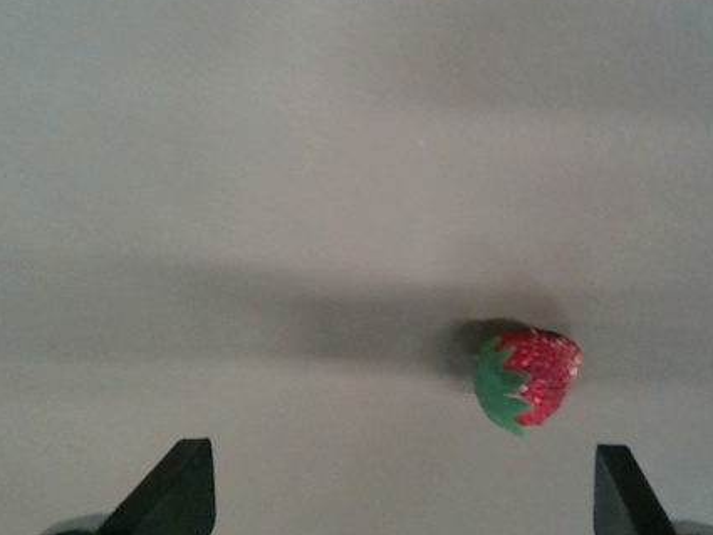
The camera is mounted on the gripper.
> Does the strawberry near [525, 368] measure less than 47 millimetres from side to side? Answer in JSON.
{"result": true}
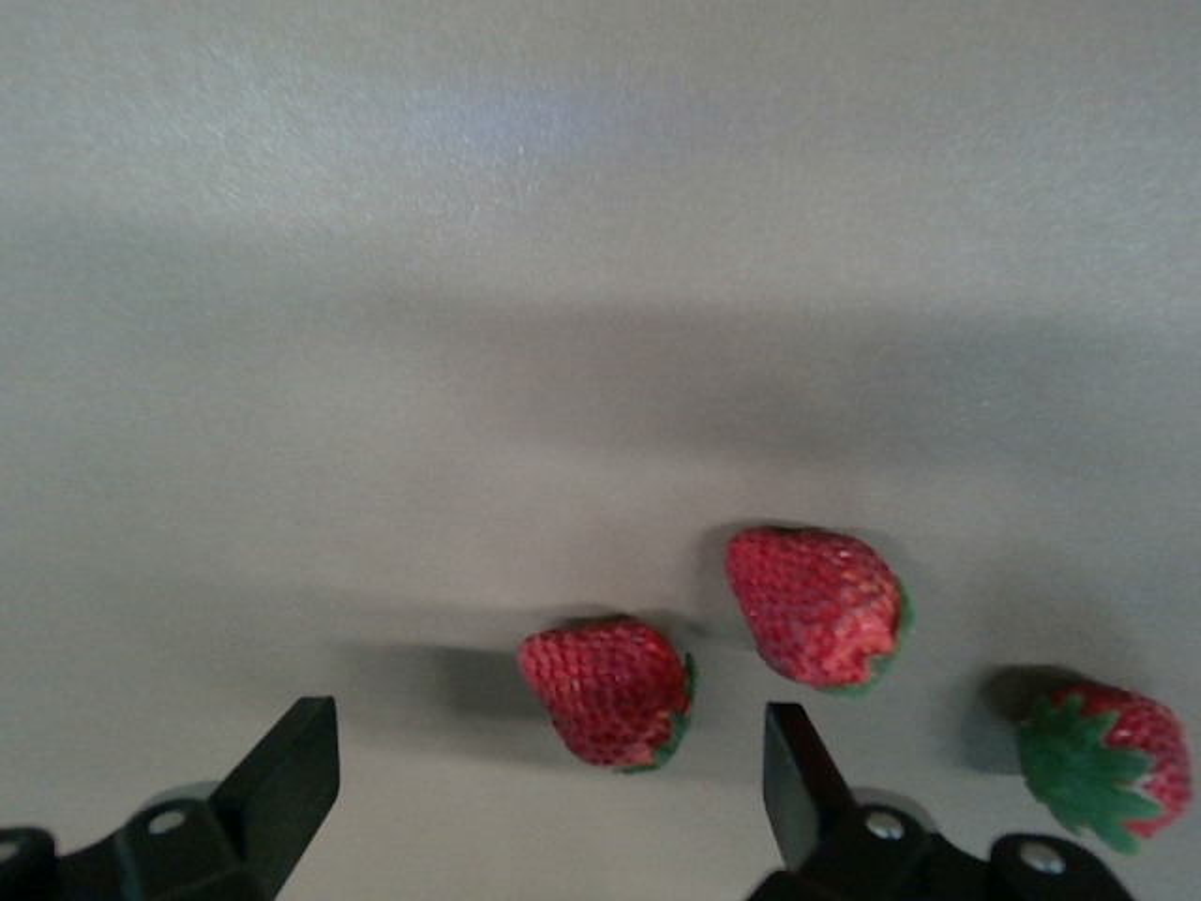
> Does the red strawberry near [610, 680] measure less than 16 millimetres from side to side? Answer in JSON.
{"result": false}
